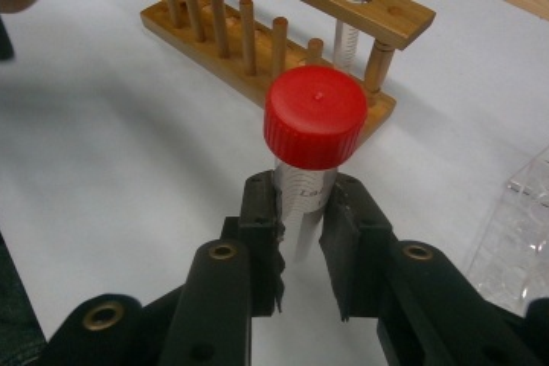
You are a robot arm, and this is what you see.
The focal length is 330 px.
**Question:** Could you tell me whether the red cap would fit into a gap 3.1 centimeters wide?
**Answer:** yes

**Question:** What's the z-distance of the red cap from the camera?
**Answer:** The camera is 5.4 centimeters from the red cap.

